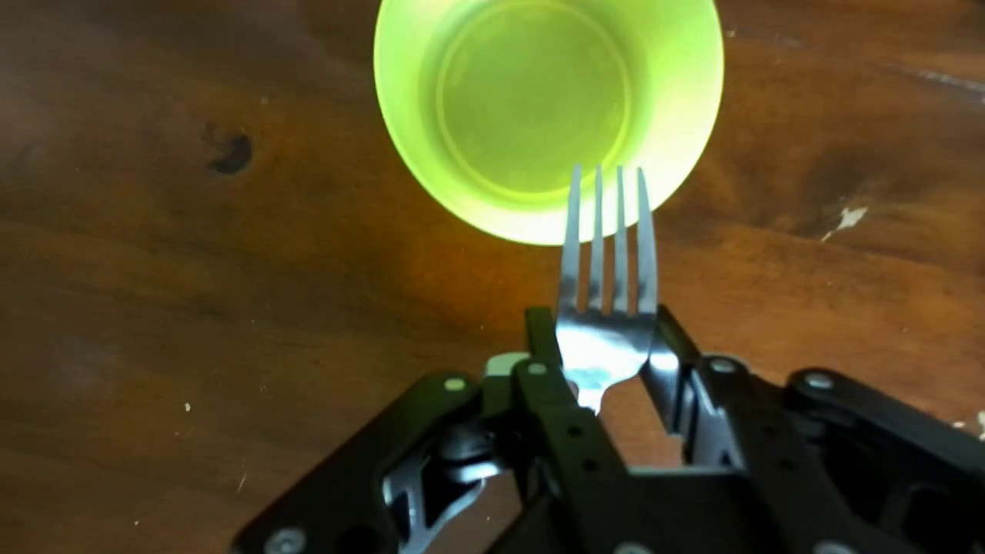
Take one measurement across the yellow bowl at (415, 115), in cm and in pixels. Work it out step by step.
Real size ≈ 11.3 cm
Opposite edges: (385, 123), (714, 123)
Size in pixels = 714 - 385 = 329 px
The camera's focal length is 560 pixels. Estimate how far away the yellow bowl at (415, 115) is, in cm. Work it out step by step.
Distance = focal length · real size / size in pixels = 560 · 11.3 / 329 = 19.2 cm
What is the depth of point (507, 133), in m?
0.238
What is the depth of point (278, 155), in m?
0.234
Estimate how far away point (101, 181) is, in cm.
23.1
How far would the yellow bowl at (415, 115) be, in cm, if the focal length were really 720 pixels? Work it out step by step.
Distance = focal length · real size / size in pixels = 720 · 11.3 / 329 = 24.7 cm
